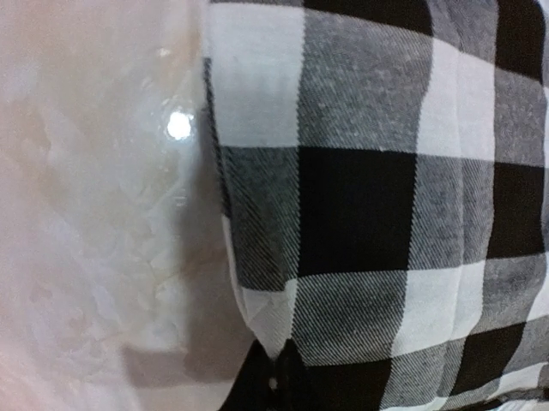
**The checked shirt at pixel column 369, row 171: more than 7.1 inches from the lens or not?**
No.

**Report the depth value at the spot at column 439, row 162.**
3.3 inches.

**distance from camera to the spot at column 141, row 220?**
3.2 inches.

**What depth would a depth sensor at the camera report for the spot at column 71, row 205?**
3.0 inches.

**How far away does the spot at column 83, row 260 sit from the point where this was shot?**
3.1 inches.

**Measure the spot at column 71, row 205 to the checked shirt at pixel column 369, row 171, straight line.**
3.6 inches.

